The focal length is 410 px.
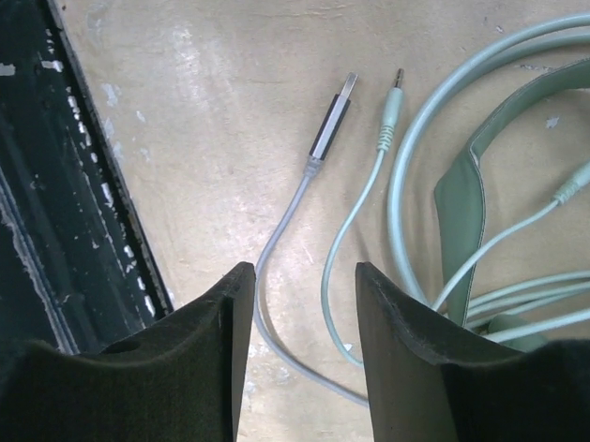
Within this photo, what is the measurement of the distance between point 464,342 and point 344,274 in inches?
6.29

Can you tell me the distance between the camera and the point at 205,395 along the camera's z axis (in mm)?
82

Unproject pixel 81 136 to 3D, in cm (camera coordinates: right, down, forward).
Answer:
(-12.1, -4.8, 23.4)

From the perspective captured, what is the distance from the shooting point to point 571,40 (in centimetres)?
19.1

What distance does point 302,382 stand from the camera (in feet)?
0.829

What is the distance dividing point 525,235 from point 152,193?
21.0 cm

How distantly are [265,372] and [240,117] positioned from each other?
155 mm

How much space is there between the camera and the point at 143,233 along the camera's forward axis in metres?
0.245

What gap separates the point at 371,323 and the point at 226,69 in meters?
0.162

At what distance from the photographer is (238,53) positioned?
0.215m

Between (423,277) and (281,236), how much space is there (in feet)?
0.274

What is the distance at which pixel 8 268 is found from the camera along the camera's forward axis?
25.3cm

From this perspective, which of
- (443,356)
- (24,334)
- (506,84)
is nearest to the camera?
(443,356)

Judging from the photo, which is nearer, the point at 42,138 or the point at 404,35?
the point at 404,35

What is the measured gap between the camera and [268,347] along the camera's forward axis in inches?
9.88

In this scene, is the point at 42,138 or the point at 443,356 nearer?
the point at 443,356

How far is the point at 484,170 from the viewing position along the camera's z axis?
21.0 cm

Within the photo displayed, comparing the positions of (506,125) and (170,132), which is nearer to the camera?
(506,125)

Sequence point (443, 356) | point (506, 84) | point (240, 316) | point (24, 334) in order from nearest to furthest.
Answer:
point (443, 356) < point (240, 316) < point (506, 84) < point (24, 334)

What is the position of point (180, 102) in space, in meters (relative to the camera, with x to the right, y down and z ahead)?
(-0.062, -0.065, 0.225)

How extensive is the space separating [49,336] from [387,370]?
0.248 metres

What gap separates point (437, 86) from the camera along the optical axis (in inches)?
8.06

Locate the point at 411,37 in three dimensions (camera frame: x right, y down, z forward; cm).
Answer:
(5.8, -9.1, 20.2)
